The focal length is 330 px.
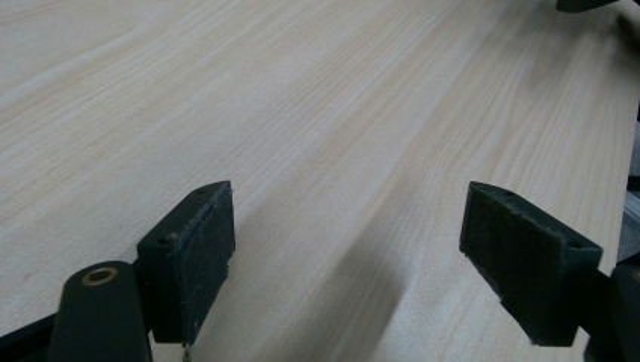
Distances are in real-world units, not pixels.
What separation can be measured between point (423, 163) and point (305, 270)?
0.072 meters

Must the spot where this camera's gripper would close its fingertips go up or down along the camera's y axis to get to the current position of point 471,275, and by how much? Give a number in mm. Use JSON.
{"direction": "down", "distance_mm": 29}

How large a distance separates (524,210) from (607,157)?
0.156 meters

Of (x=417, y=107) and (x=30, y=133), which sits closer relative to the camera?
(x=30, y=133)

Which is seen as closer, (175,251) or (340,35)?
(175,251)

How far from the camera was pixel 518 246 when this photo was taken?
7.4 centimetres

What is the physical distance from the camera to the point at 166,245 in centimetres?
6.1

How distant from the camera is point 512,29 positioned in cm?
22.0

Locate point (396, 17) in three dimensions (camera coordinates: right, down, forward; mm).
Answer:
(45, -97, 193)

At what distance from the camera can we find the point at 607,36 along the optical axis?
248mm

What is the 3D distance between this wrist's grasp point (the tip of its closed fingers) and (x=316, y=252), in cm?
2.1

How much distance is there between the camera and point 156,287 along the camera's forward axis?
0.206 ft

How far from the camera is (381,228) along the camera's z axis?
0.125 metres

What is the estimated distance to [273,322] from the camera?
0.101 metres

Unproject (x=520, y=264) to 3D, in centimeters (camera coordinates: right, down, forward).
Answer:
(4.5, 1.9, 7.4)

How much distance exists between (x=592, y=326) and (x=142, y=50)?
6.68 inches

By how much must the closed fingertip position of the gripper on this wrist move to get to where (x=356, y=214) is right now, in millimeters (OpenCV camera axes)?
(4, 5, 12)

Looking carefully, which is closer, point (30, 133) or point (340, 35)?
point (30, 133)

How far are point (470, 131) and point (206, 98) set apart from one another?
12.5 cm

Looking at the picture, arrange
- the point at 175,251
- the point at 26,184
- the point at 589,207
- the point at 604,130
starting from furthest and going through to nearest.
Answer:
the point at 604,130, the point at 589,207, the point at 26,184, the point at 175,251

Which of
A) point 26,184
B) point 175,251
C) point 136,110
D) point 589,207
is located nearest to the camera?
point 175,251

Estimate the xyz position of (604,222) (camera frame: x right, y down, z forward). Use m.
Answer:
(0.137, 0.020, 0.157)

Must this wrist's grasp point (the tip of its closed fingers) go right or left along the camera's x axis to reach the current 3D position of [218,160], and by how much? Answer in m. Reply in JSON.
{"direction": "left", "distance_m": 0.048}

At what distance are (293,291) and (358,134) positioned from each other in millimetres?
72

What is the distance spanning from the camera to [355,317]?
0.108 m

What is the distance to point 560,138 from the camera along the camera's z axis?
179 mm

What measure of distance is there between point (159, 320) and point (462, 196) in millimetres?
124
